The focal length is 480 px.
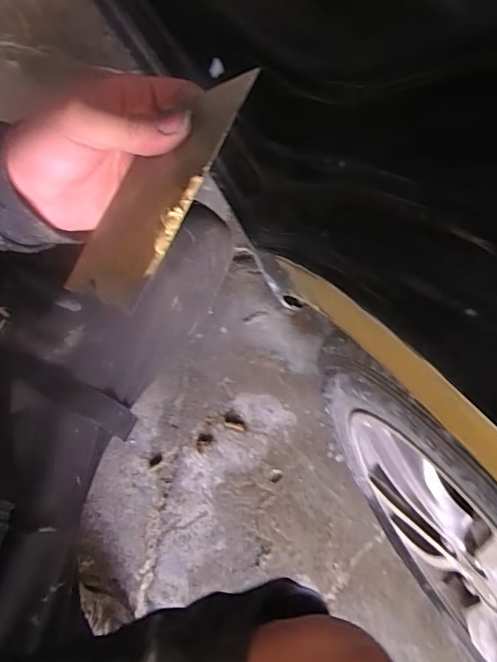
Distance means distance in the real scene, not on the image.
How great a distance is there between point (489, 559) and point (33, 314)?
0.486 metres

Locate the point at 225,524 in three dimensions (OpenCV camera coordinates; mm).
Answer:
(-39, 327, 811)

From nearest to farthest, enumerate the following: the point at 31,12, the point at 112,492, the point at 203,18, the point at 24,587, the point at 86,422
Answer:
the point at 24,587 < the point at 86,422 < the point at 203,18 < the point at 112,492 < the point at 31,12

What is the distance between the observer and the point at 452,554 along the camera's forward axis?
21.67 inches

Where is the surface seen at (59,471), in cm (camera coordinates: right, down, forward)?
(-18.7, 13.9, 47.6)

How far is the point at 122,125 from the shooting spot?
0.885 feet

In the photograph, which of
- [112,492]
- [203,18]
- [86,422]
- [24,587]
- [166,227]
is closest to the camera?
[166,227]

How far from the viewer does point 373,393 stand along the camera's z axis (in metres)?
0.422

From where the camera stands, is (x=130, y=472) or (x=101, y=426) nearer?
(x=101, y=426)

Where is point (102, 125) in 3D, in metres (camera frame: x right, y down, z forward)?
(-0.082, -0.115, 0.269)

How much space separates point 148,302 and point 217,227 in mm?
157

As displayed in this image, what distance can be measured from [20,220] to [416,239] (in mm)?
253

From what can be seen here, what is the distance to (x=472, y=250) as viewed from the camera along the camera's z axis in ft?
0.760

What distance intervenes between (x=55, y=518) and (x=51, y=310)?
21.0 centimetres

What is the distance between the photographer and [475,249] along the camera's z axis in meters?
0.232

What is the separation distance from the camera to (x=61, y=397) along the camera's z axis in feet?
1.594

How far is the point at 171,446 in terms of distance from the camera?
2.726ft

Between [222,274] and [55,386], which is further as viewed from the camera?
[222,274]

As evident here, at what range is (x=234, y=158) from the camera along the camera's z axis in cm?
58.2

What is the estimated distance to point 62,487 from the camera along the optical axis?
47.7 centimetres

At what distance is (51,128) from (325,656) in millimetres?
292

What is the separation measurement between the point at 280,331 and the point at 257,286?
9.7 cm

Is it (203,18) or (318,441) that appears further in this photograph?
(318,441)
